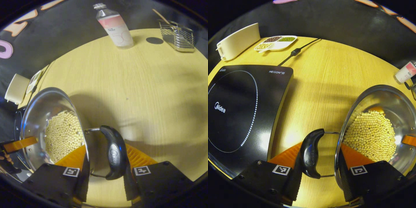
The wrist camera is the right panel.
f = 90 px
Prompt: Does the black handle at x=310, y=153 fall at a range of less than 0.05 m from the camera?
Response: no

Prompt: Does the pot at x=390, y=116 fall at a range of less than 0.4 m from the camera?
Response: yes

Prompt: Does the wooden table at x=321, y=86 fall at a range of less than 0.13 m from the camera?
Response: no

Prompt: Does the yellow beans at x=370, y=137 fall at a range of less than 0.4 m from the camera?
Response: yes

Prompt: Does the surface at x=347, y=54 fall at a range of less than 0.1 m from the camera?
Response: no

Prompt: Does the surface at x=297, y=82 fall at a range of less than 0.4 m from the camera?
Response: yes

